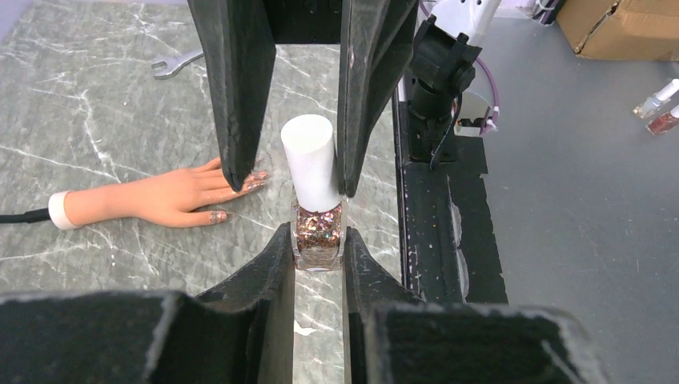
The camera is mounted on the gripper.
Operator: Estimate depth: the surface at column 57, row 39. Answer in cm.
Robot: 62.5
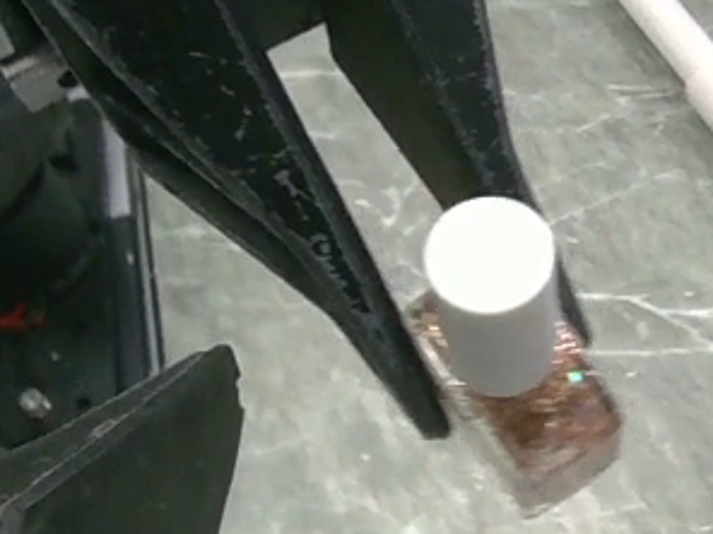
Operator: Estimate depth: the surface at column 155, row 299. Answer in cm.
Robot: 53.3
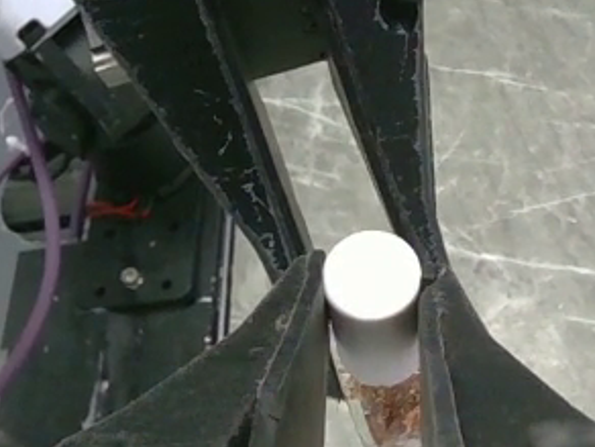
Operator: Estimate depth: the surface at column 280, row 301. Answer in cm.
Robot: 12.5
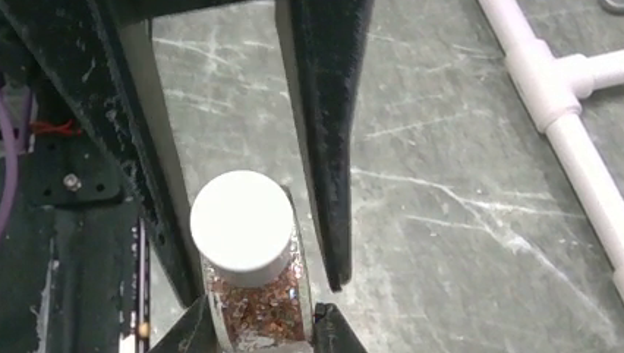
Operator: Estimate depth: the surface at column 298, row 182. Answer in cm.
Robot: 48.1
